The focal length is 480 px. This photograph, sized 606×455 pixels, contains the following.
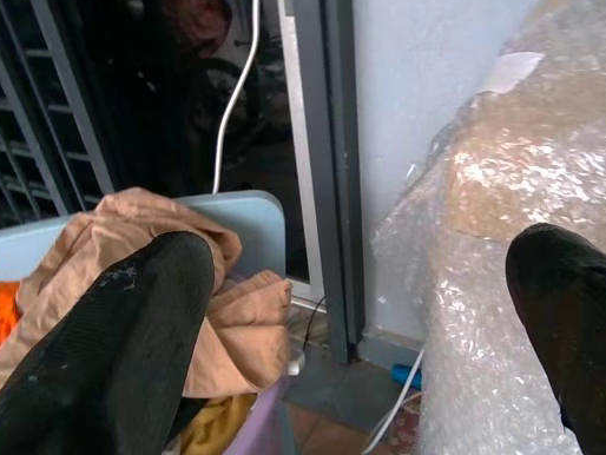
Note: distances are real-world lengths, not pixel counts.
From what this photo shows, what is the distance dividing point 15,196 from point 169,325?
5.049 feet

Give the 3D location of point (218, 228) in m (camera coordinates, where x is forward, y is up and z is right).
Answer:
(0.533, -0.001, -0.092)

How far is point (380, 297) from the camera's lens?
3.124ft

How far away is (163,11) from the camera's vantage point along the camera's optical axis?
3.218ft

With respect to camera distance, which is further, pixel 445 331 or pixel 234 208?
pixel 234 208

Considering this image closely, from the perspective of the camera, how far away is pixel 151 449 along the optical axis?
0.073 meters

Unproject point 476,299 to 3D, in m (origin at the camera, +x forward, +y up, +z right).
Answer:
(0.231, -0.036, 0.086)

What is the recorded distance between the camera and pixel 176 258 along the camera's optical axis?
0.086m

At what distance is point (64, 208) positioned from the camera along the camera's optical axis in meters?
1.225

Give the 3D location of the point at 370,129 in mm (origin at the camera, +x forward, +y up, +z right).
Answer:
(817, 170, 117)

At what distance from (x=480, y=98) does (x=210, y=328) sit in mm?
286

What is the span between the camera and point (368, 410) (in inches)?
38.29

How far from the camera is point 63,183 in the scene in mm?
1219

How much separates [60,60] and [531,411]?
3.498 feet

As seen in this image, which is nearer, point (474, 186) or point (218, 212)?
point (474, 186)

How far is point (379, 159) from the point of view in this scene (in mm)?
836

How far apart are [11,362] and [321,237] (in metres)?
0.598

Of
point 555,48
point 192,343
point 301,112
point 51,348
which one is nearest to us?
point 51,348

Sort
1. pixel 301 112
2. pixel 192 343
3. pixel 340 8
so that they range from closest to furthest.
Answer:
pixel 192 343
pixel 340 8
pixel 301 112

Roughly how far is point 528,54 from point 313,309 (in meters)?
0.939

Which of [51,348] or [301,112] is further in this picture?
[301,112]

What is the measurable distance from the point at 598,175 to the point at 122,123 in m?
1.156

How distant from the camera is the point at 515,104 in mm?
209
